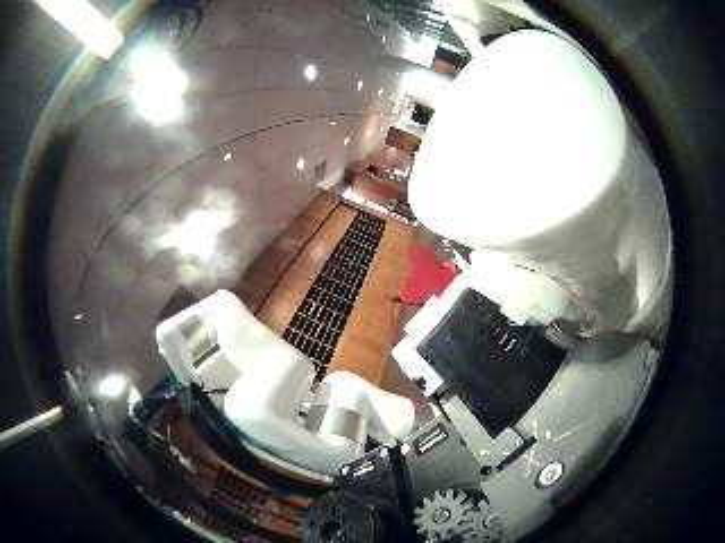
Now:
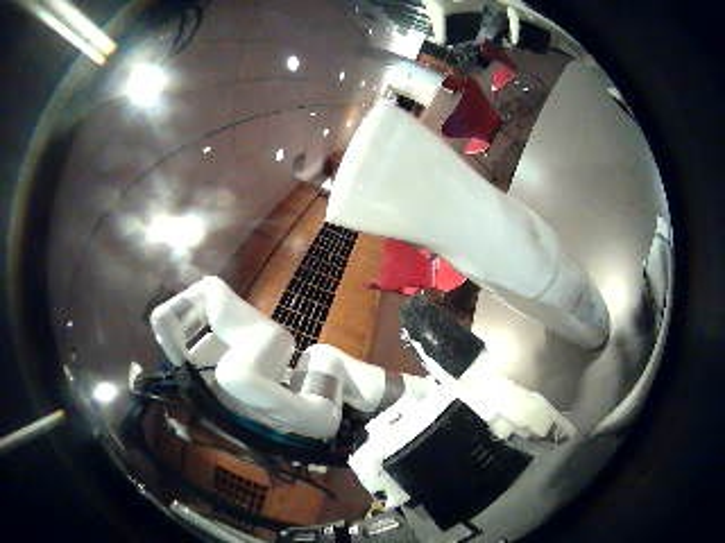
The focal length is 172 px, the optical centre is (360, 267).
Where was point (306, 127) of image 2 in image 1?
[327, 136]
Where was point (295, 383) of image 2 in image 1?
[314, 420]
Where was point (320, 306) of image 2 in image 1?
[338, 315]
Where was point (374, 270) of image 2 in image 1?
[394, 280]
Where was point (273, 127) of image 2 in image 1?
[293, 136]
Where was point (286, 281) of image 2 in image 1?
[305, 289]
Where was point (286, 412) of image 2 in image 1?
[304, 456]
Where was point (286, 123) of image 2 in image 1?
[305, 132]
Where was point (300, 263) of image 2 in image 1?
[319, 271]
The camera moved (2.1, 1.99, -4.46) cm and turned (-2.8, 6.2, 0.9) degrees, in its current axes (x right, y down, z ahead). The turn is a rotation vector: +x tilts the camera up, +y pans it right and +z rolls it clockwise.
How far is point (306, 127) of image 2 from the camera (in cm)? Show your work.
Same point in image 1: (327, 136)
Lens distortion: too large to triangulate
Estimated depth ≈ 295.8 cm
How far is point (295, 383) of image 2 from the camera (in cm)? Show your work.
Same point in image 1: (314, 420)
Lens distortion: too large to triangulate
Estimated depth ≈ 23.5 cm
